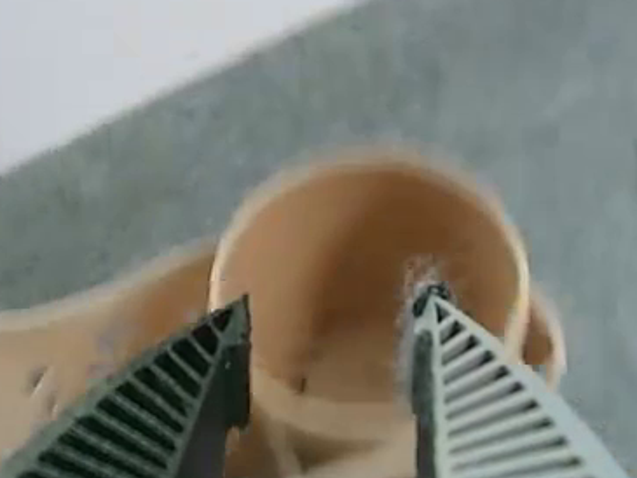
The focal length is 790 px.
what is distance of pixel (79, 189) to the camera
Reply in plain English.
Pixel (79, 189) appears at a camera distance of 44.5 centimeters.
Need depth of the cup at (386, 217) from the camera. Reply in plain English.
From where the picture was taken, the cup at (386, 217) is about 22.2 centimeters away.
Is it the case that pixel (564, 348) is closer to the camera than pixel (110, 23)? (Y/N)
Y
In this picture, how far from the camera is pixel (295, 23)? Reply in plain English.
By my estimate, pixel (295, 23) is 51.2 centimeters from the camera.
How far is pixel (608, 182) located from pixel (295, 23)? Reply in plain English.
The 3D distance between pixel (608, 182) and pixel (295, 23) comes to 22.0 centimeters.
